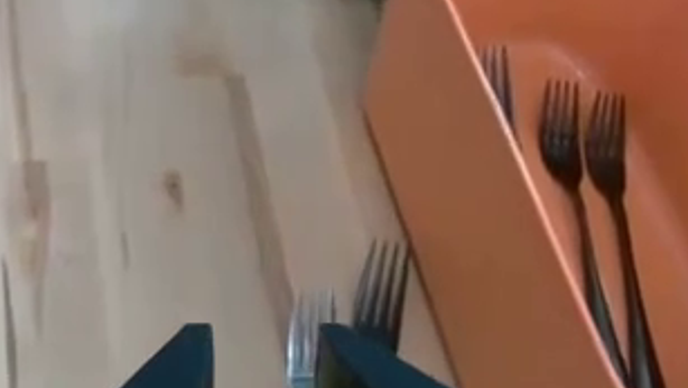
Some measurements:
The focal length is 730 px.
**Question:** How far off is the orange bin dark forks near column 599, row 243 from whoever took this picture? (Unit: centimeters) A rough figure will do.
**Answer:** 41 cm

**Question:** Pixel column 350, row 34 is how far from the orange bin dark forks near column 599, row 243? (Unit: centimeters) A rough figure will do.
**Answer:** 18 cm

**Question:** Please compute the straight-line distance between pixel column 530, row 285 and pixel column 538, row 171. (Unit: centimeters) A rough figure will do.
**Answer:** 17 cm

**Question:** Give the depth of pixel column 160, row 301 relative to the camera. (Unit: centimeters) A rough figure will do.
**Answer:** 32 cm

